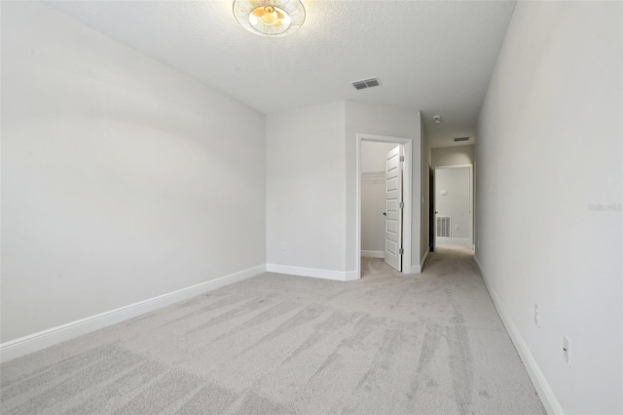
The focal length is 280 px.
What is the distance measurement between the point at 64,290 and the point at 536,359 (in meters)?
3.21

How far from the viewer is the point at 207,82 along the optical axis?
10.6 ft

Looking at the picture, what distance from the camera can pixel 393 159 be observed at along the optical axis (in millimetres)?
4566

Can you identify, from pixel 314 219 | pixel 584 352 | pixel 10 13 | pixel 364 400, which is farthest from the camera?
pixel 314 219

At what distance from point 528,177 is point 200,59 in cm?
296

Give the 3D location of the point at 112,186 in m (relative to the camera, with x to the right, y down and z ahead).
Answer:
(-1.73, -0.18, 2.39)

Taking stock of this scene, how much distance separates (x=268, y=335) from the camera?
216 cm

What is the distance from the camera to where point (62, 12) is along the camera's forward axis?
2.09 metres

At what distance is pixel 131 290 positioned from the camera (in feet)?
8.34

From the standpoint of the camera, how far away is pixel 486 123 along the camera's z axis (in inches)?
142

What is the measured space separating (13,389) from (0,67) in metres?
1.98

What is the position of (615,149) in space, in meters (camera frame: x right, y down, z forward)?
(0.97, -0.18, 0.88)

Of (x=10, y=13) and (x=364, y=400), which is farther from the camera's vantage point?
(x=10, y=13)

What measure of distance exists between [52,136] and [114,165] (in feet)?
1.46

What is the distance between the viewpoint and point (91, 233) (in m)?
2.25

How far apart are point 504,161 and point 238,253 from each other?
3222mm

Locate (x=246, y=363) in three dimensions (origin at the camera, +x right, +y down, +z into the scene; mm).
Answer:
(-416, 1005, 1773)

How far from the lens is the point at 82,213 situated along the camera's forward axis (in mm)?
2203

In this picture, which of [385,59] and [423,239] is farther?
[423,239]

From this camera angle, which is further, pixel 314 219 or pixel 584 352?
pixel 314 219

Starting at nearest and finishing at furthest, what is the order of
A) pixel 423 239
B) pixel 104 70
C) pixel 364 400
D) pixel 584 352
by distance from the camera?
pixel 584 352, pixel 364 400, pixel 104 70, pixel 423 239

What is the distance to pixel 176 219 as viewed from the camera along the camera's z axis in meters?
2.95

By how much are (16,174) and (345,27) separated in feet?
8.60
